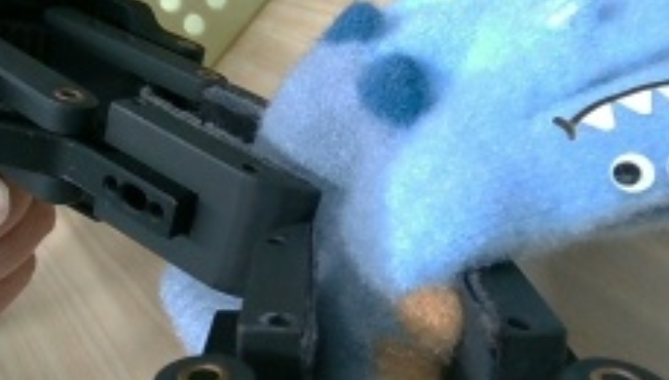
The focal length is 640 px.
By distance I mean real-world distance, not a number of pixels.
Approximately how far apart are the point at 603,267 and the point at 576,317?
0.01 metres

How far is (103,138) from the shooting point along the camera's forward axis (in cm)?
11.7

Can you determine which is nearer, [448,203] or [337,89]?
[448,203]

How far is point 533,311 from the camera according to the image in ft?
0.24

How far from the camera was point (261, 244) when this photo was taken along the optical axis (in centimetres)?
9.8

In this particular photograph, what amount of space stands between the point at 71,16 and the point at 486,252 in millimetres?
126

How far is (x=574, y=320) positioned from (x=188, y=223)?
0.10 metres

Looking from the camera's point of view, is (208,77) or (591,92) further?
(208,77)

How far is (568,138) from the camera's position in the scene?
0.08m

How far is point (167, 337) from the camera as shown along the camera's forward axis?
231 mm

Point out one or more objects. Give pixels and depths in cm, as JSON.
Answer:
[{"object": "glove", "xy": [568, 112], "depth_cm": 8.4}]

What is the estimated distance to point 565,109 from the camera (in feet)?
0.28

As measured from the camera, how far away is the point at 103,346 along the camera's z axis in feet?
0.81

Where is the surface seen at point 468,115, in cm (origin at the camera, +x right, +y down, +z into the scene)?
(1.9, -1.0, 9.0)

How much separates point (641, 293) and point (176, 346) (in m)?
0.15

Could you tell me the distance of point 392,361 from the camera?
0.275ft

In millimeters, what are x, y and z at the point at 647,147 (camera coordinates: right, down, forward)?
(38, -5, 80)
